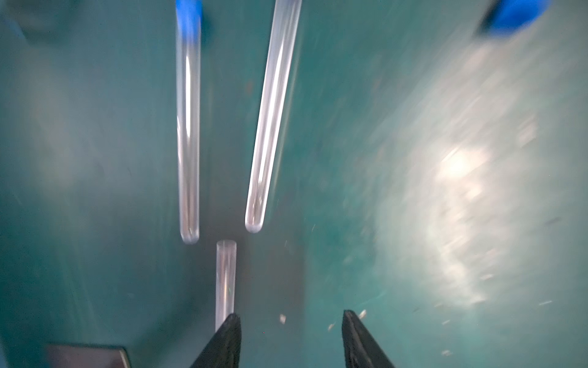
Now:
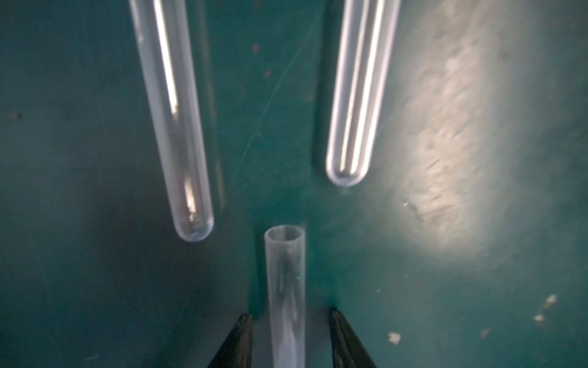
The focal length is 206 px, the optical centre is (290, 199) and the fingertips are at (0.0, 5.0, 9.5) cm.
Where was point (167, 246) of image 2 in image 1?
[178, 244]
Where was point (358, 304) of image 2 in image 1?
[262, 294]
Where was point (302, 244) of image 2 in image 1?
[234, 250]
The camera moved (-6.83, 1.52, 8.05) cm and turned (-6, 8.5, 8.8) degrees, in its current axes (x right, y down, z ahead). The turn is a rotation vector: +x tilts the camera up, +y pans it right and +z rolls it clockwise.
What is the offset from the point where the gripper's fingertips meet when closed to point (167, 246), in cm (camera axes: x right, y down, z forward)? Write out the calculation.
Match in image 1: (178, 244)
Lens distortion: small, but non-square pixels can throw off triangulation
Depth by eye ≈ 9.0 cm
Right of the camera ≈ -5.3 cm
Down from the camera ≈ 1.9 cm
Offset = (right, down, depth) - fingertips = (-5.3, 1.9, 9.0) - (0.0, 5.0, 9.5) = (-5.3, -3.1, -0.5) cm
Between the fingers? no
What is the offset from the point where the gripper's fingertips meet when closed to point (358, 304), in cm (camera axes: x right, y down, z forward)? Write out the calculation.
Match in image 1: (262, 294)
Lens distortion: small
Corrected for the turn = (262, 294) rotated by (6, -8.5, -8.8) degrees = (245, 276)
Shift in x = 245 - 358 = -113 px
Pixels from centre = 245 - 290 = -45 px
Depth = (focal length × move right - pixels from centre × move ahead) / shift = (206 × (-6.83) - (-45) × 8.05) / (-113) = (-1406.98 - (-362.25)) / (-113) = -1044.73 / (-113) = 9.2 cm
Right of the camera ≈ 3.1 cm
Down from the camera ≈ 4.4 cm
Offset = (right, down, depth) - fingertips = (3.1, 4.4, 9.2) - (0.0, 5.0, 9.5) = (3.1, -0.6, -0.3) cm
Between the fingers? maybe
